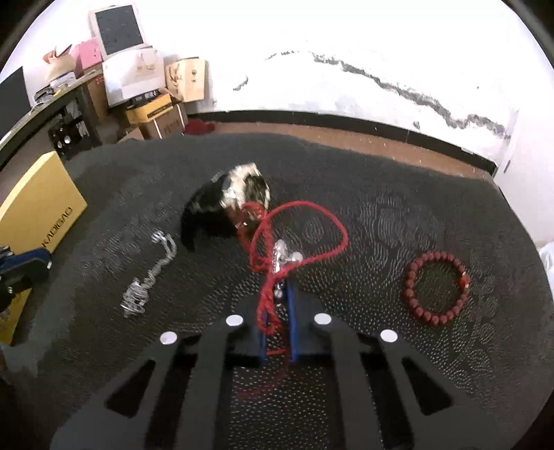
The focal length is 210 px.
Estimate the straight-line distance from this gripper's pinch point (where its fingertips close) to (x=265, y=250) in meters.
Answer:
0.041

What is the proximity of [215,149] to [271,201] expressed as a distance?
5.80 inches

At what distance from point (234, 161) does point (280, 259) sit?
17.2cm

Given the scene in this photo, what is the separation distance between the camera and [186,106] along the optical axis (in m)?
1.460

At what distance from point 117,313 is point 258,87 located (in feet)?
4.922

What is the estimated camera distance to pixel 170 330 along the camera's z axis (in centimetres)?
12.4

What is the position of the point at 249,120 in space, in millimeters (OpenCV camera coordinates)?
(-212, -797, 1432)

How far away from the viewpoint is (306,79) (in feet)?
3.604

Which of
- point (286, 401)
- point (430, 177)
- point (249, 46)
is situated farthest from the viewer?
point (249, 46)

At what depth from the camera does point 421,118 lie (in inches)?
39.35

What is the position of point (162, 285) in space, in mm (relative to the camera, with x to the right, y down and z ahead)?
(-93, 46, 149)

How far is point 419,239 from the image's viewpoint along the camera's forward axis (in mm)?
159

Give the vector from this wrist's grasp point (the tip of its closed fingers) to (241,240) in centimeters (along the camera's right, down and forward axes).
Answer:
(-3.1, -2.6, 4.1)

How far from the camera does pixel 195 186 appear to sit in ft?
0.748

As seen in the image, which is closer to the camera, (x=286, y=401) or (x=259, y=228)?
(x=286, y=401)

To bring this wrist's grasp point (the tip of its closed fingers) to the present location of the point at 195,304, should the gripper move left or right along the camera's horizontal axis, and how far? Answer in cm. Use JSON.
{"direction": "left", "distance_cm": 6.0}

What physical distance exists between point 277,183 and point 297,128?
127.3cm

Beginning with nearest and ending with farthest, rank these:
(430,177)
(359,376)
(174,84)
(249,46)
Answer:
(359,376), (430,177), (249,46), (174,84)

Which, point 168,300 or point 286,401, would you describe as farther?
point 168,300

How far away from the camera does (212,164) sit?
0.255 metres

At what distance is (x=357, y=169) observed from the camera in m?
0.229

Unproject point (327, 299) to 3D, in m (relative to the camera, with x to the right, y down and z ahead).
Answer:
(0.033, 0.049, 0.136)

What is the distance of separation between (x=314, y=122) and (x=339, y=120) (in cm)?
17.0

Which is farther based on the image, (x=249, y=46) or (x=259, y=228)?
(x=249, y=46)

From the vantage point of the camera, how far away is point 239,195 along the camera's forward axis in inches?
6.00

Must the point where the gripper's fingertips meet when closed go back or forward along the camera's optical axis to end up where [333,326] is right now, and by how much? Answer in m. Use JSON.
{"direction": "back", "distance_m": 0.050}

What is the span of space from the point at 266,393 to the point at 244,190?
0.140 meters
